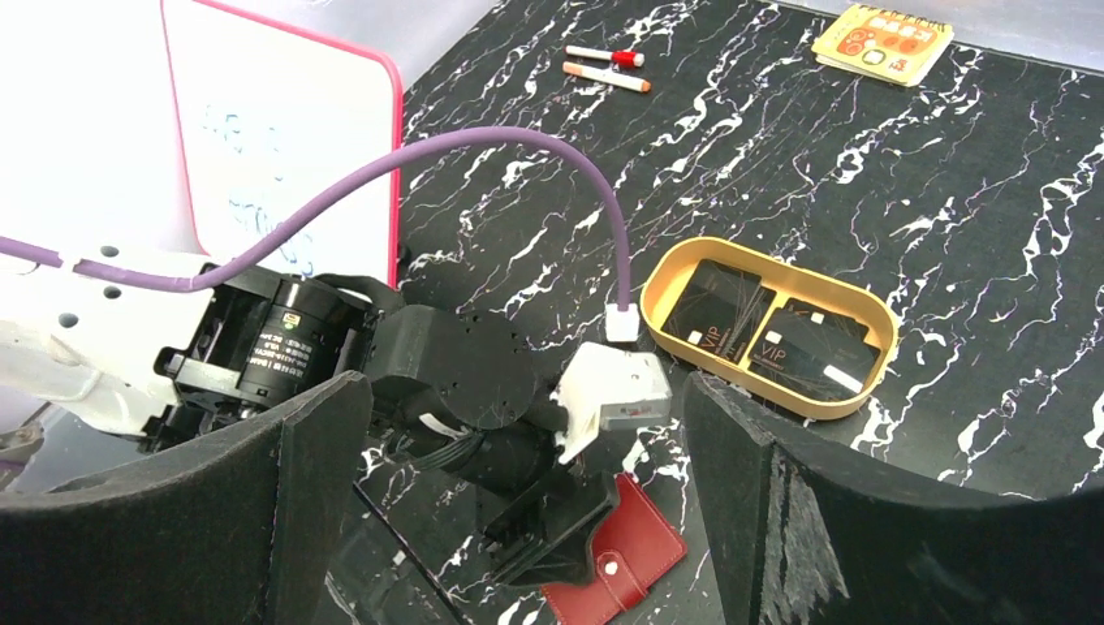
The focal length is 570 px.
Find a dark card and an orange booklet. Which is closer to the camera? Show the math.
Dark card: pixel (723, 305), depth ≈ 47.8 cm
Orange booklet: pixel (883, 44), depth ≈ 57.0 cm
Comparison: 47.8 < 57.0
Closer to the camera: dark card
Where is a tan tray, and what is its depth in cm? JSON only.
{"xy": [841, 298], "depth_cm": 45.0}
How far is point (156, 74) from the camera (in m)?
0.62
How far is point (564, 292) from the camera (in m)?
0.56
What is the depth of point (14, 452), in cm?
65.9
